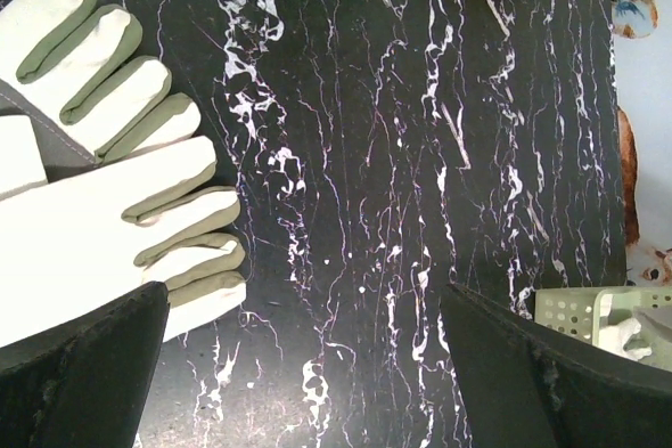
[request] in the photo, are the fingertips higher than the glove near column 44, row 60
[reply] No.
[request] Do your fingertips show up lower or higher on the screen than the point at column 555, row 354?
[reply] Higher.
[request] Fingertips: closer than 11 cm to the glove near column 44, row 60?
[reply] No.
